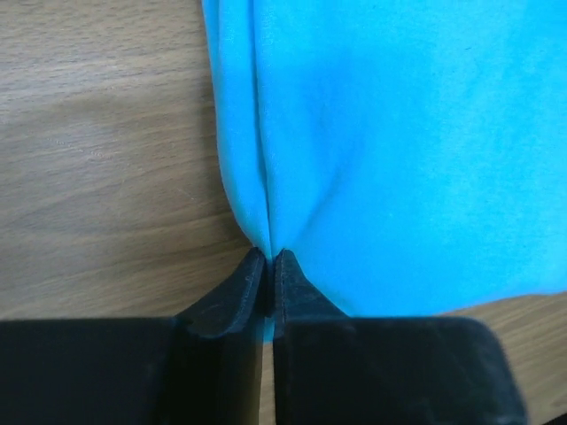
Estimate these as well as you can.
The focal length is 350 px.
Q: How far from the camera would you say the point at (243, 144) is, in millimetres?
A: 136 millimetres
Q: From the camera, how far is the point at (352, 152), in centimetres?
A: 15.4 centimetres
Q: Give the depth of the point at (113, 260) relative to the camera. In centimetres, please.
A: 14.3 centimetres
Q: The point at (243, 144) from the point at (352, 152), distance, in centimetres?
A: 4.9 centimetres
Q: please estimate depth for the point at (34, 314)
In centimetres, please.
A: 13.8 centimetres
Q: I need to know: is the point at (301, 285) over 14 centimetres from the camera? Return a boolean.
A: false
